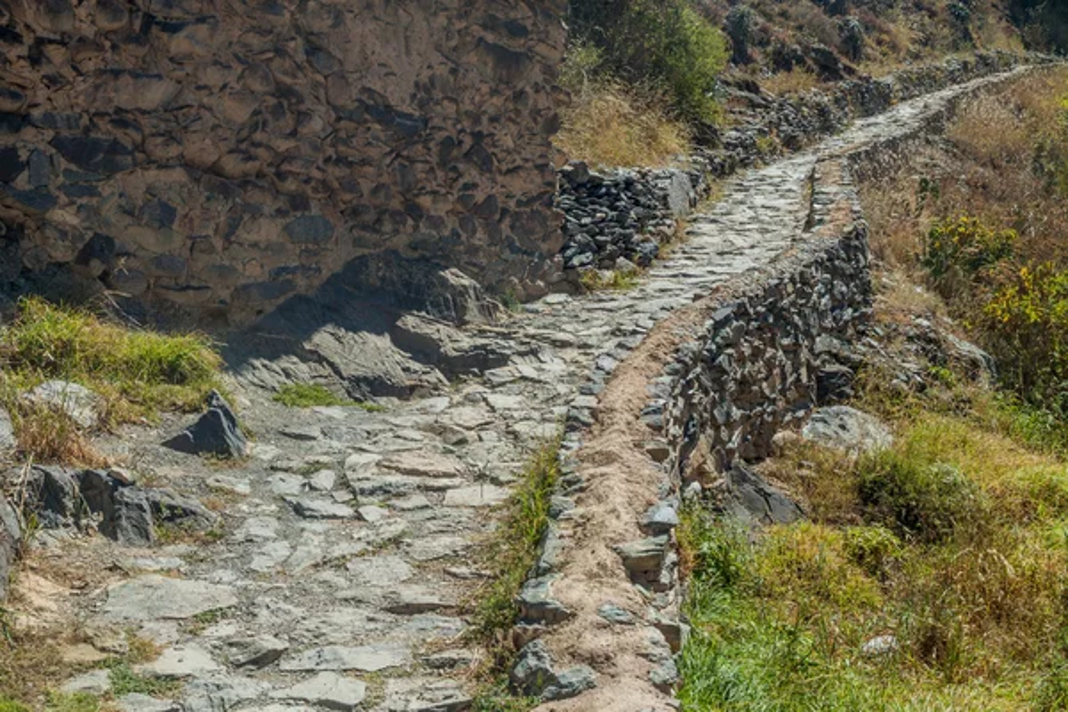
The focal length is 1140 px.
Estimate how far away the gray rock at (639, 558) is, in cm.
432.8
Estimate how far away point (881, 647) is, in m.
5.234
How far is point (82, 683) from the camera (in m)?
3.518
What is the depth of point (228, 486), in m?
5.328
